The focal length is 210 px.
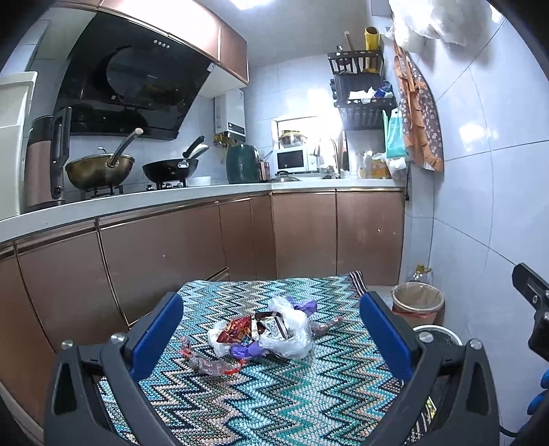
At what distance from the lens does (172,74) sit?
82.2 cm

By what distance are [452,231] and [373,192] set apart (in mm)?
595

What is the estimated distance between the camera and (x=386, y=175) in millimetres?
1457

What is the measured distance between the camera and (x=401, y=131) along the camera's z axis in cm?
86.7

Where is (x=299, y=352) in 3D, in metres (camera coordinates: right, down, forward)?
(0.045, 0.202, 0.306)

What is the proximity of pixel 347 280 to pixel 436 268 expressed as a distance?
2.179ft

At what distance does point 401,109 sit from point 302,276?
1.272 metres

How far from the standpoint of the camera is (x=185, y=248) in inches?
28.96

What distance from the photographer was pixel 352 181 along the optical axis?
1229 mm

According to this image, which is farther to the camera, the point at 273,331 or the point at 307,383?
the point at 273,331

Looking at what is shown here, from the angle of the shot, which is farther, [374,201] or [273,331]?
[374,201]

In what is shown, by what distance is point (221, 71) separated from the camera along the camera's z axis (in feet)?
3.648

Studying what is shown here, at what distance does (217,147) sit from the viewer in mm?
1759

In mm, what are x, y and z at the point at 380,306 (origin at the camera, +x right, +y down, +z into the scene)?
(56, 39, 94)

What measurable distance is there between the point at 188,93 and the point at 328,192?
1105 millimetres

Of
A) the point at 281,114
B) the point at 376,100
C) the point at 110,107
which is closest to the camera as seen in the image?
the point at 110,107

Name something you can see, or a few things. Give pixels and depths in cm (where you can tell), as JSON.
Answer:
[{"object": "zigzag-patterned teal woven tablecloth", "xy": [281, 398], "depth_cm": 25.4}, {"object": "twisted clear wrapper", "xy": [210, 364]}, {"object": "red snack wrapper", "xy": [236, 331], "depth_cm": 37.4}]

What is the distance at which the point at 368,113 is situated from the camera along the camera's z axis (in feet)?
3.973
